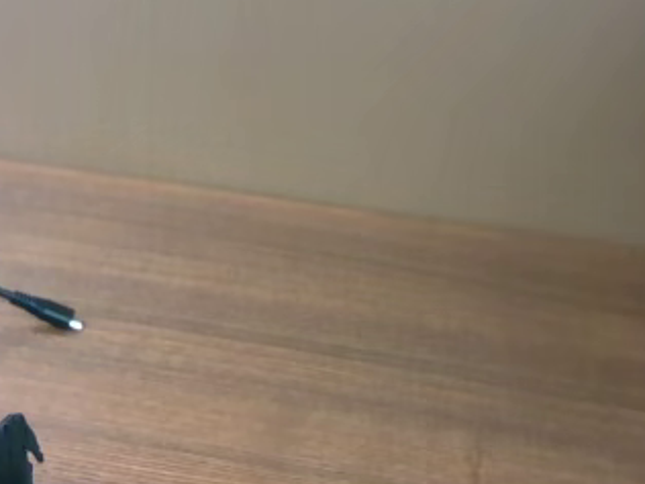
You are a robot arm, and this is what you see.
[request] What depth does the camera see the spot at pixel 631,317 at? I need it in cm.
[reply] 50.0cm
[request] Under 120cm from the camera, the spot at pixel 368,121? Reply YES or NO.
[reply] YES
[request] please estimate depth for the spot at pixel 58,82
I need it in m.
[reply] 0.616m
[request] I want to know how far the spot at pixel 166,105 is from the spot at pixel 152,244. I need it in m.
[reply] 0.150m
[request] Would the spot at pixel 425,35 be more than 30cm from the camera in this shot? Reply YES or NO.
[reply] YES
